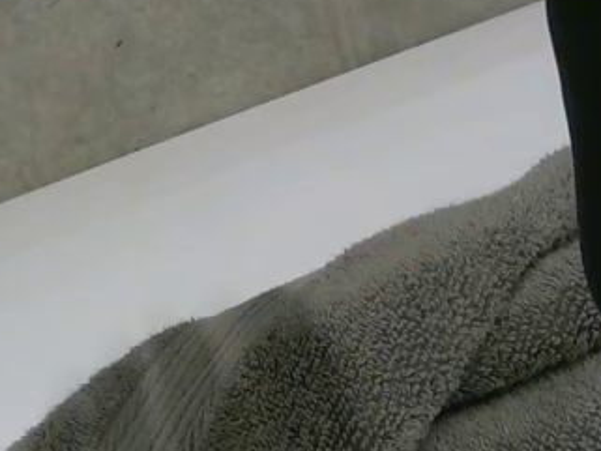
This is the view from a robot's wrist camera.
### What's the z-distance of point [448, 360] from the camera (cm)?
22.1 cm.

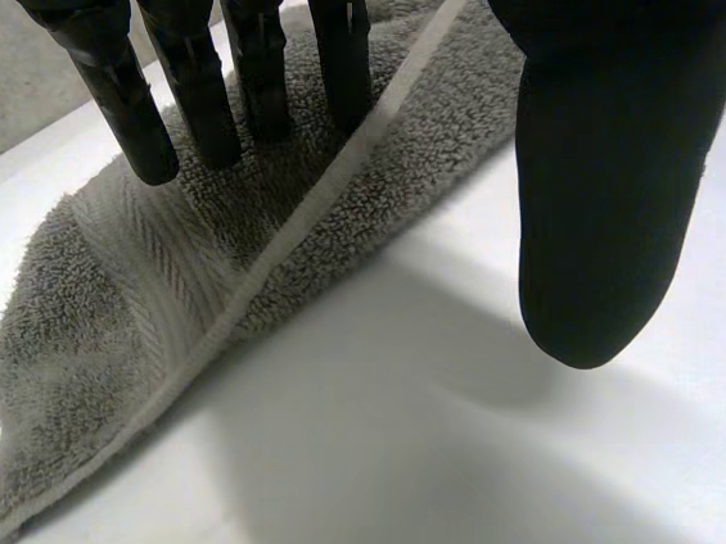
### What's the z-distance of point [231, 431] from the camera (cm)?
28.0 cm.

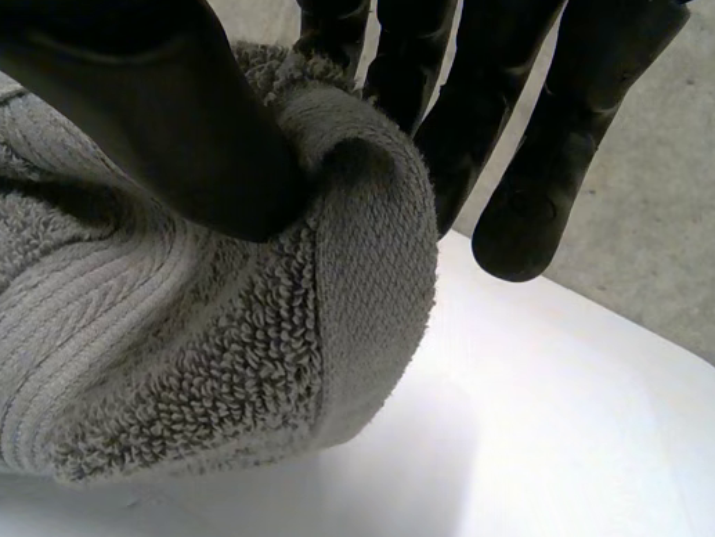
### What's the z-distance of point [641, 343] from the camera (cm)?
56.4 cm.

